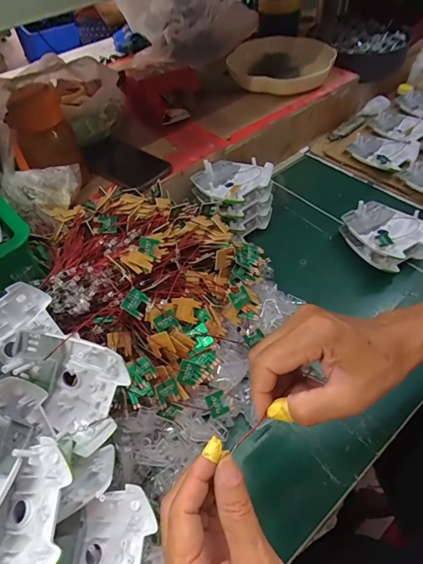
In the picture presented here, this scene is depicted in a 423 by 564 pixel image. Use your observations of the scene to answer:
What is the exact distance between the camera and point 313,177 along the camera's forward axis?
2.192 feet

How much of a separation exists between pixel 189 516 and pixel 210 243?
0.283 m

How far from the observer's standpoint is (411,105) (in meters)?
0.774

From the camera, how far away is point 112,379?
0.333 metres

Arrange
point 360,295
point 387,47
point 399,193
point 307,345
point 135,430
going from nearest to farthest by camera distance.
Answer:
1. point 307,345
2. point 135,430
3. point 360,295
4. point 399,193
5. point 387,47

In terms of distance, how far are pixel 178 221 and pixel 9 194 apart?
0.217 metres

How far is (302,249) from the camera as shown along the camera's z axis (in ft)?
1.860

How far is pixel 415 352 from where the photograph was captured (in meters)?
0.256

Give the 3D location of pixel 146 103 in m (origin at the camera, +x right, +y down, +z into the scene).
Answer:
(-0.112, -0.307, 0.629)

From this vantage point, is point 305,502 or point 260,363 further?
point 305,502

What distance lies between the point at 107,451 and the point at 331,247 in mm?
417

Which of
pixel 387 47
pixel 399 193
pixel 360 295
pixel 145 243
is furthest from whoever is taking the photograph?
pixel 387 47

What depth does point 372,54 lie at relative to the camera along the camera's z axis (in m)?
0.756

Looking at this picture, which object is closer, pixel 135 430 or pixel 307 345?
pixel 307 345

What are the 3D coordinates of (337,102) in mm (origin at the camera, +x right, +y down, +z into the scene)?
(251, -357, 731)

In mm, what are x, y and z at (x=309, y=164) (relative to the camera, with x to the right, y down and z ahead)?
(189, -227, 707)

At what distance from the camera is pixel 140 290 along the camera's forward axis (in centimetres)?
38.1

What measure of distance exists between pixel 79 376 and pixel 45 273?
0.132 metres

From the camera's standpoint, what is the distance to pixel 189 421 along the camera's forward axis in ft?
1.225

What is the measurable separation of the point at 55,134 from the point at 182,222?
21.2cm

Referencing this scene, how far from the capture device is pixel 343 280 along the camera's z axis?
1.773ft

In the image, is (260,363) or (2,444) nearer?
(260,363)

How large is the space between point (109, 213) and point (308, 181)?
37.9 centimetres
